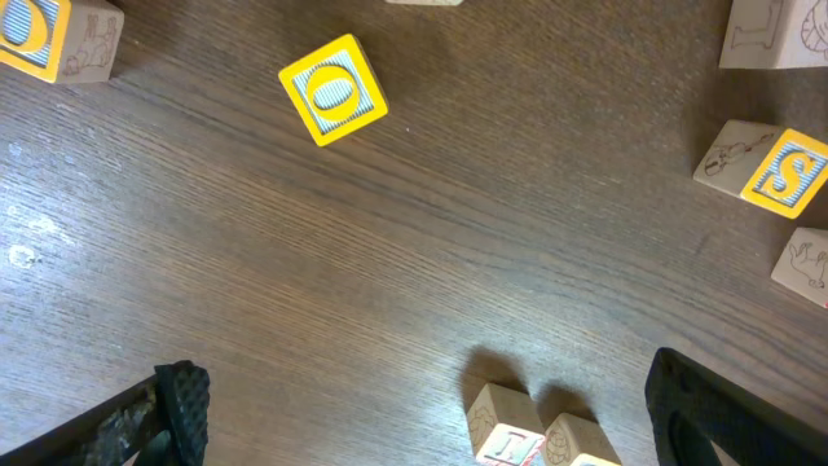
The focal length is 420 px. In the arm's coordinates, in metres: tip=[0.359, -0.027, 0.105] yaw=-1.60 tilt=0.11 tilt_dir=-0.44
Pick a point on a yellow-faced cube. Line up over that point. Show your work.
Yellow-faced cube: pixel (329, 82)
Where the gripper would land: (403, 219)
Error right in the picture ≈ -0.027 m
Error up in the picture ≈ 0.063 m
Picture right, in the arm's axes = (cos(yaw), sin(yaw)) = (cos(-1.60), sin(-1.60)) = (-0.029, -1.000)
Picture up, in the arm's axes = (-sin(yaw), cos(yaw)) = (1.000, -0.029)
Move = error right * picture right + error up * picture up = -0.027 * (-0.029, -1.000) + 0.063 * (1.000, -0.029) = (0.064, 0.025) m
Target = tip + move = (0.359, -0.027) + (0.064, 0.025) = (0.423, -0.002) m
Length of the move = sqrt(0.064^2 + 0.025^2) = 0.069 m
Lined up before the move (within 0.02 m)? 0.069 >= 0.02, so no
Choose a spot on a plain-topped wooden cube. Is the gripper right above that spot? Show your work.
Plain-topped wooden cube: pixel (578, 447)
Where the gripper would land: (403, 219)
Error right in the picture ≈ 0.096 m
Error up in the picture ≈ -0.126 m
Picture right, in the arm's axes = (cos(yaw), sin(yaw)) = (cos(-1.60), sin(-1.60)) = (-0.029, -1.000)
Picture up, in the arm's axes = (-sin(yaw), cos(yaw)) = (1.000, -0.029)
Move = error right * picture right + error up * picture up = 0.096 * (-0.029, -1.000) + (-0.126) * (1.000, -0.029) = (-0.129, -0.092) m
Target = tip + move = (0.359, -0.027) + (-0.129, -0.092) = (0.230, -0.119) m
Length of the move = sqrt((-0.129)^2 + (-0.092)^2) = 0.158 m
Lined up (within 0.02 m)? 0.158 >= 0.02, so no
